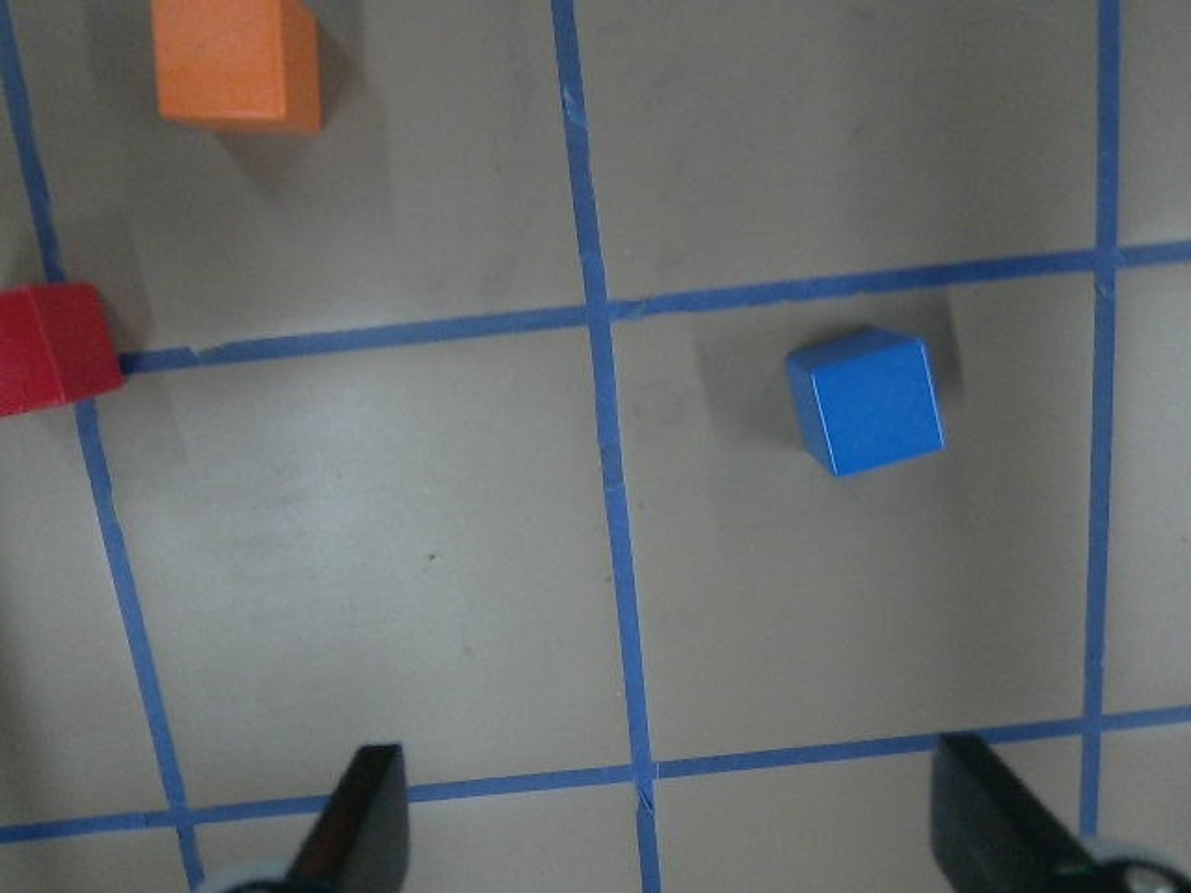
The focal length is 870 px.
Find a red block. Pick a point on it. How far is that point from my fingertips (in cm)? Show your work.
Where the fingertips would meet: at (662, 758), depth ≈ 16.0 cm
Red block: at (60, 361), depth ≈ 36.2 cm
Ahead = object depth - fingertip depth = 36.2 - 16.0 = 20.2 cm
Right of the fingertips ≈ -23.7 cm
Down from the fingertips ≈ -9.3 cm
Straight-line distance = √(ahead² + right² + down²) = √(20.2² + (-23.7)² + (-9.3)²) = 32.5 cm
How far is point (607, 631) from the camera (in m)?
0.44
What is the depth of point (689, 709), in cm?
45.1
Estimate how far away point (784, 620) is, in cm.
44.0
